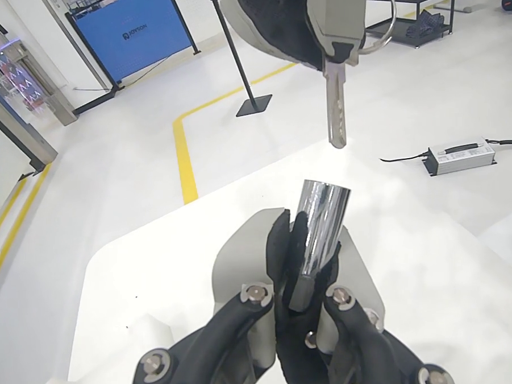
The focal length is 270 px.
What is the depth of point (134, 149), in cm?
255.4
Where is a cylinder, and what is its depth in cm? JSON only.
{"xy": [323, 202], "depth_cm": 10.4}
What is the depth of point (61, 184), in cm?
256.9
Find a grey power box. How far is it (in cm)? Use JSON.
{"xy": [465, 154], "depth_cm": 120.9}
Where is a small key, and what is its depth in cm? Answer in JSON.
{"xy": [333, 73], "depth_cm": 10.7}
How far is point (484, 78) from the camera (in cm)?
169.7
